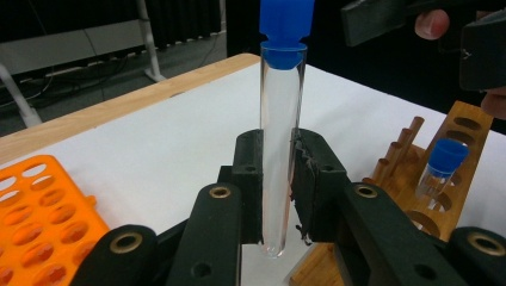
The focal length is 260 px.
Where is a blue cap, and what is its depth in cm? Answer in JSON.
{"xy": [450, 151], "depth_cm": 14.6}
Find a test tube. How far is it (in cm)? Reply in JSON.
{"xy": [283, 60], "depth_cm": 6.8}
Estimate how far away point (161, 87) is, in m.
0.491
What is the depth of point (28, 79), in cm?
168.6
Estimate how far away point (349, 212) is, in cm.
6.7
